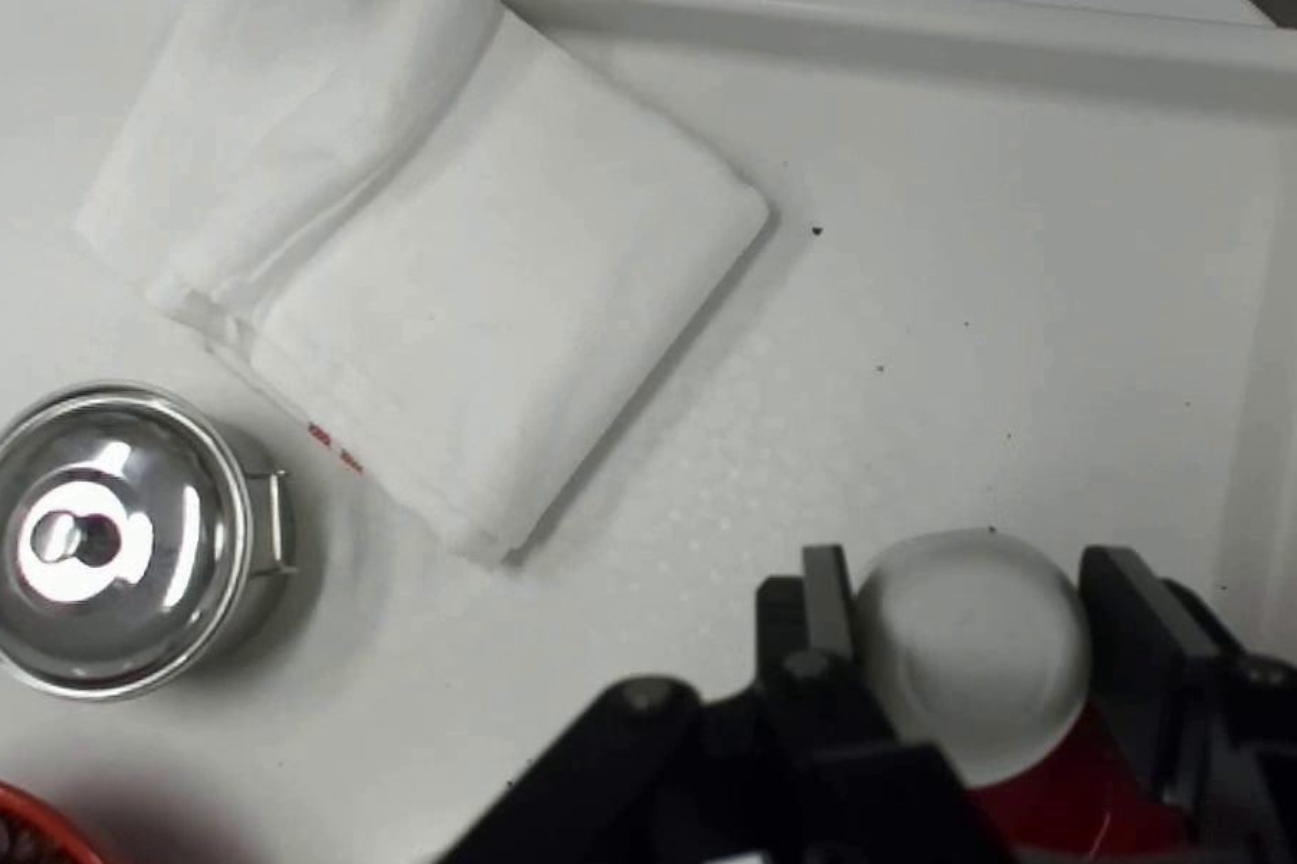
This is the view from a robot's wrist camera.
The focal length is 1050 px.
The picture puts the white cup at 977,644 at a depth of 6.1 inches.
